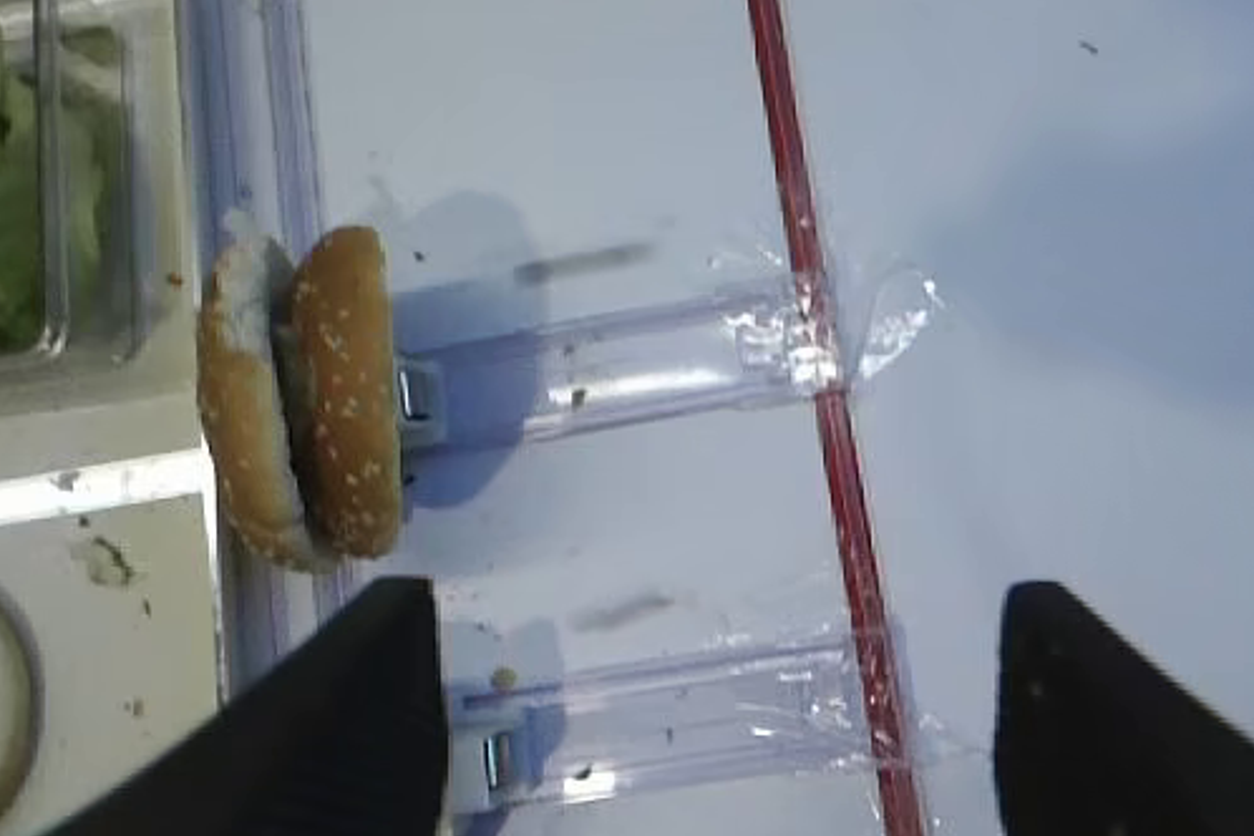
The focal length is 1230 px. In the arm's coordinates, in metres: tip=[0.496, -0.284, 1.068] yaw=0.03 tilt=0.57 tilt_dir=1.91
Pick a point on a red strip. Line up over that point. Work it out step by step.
Red strip: at (857, 555)
Where the gripper would land: (876, 579)
Offset right in the picture ≈ -0.006 m
Offset up in the picture ≈ 0.007 m
Picture right, in the arm's axes = (cos(yaw), sin(yaw)) = (cos(0.03), sin(0.03)) = (1.000, 0.030)
Picture up, in the arm's axes = (-sin(yaw), cos(yaw)) = (-0.030, 1.000)
Move = offset right × picture right + offset up × picture up = -0.006 × (1.000, 0.030) + 0.007 × (-0.030, 1.000) = (-0.006, 0.007) m
Target = tip + move = (0.496, -0.284) + (-0.006, 0.007) = (0.490, -0.277) m
Distance to move = √((-0.006)² + 0.007²) = 0.009 m
Lined up already (within 0.02 m)? 0.009 < 0.02, so yes
